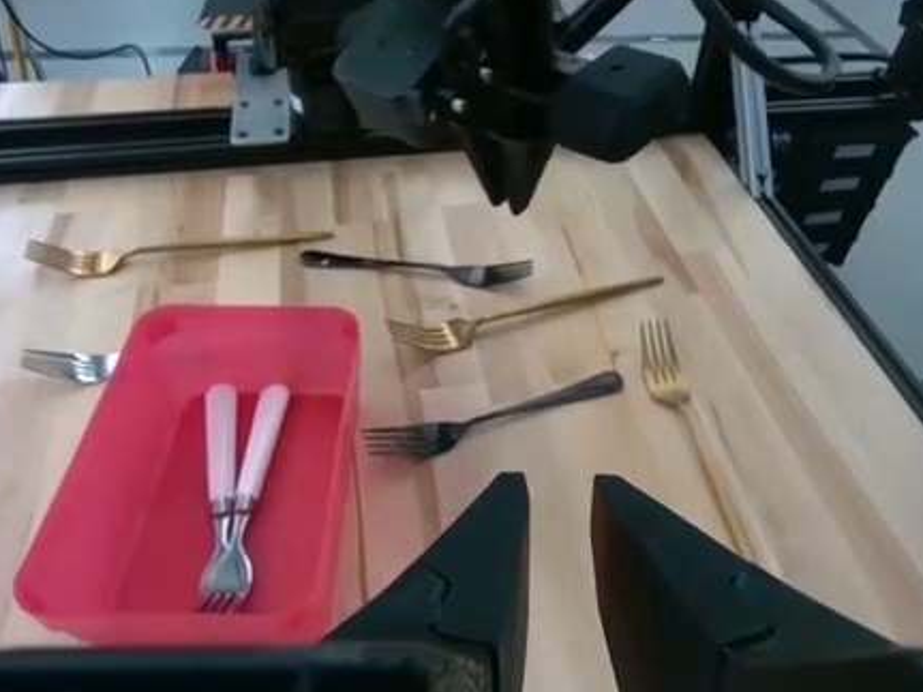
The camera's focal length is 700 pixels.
Query: For someone behind the camera facing the same way, is the handle at column 600, row 292 on their left-hand side?
[A] no [B] yes
Result: [A]
Query: If pixel rows were numbered from the bottom of the photo upward, which of the handle at column 600, row 292 or the dark fork at column 422, row 440 would sit on a higher-numbered row?
[A] the dark fork [B] the handle
Result: [B]
Query: If a person described the gold fork at column 446, row 339 as being to the left of the handle at column 600, row 292 here, did they get it right?
[A] no [B] yes
Result: [B]
